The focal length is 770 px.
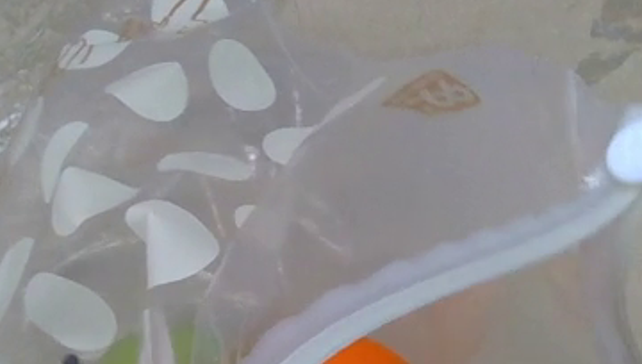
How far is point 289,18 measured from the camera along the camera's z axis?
1.279 feet

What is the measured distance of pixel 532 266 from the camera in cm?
36.2

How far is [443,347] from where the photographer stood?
349 millimetres

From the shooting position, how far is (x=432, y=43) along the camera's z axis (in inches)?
15.37

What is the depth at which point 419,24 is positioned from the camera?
15.47 inches

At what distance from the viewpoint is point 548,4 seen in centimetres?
40.0

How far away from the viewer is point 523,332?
353 millimetres

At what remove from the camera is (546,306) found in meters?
0.357
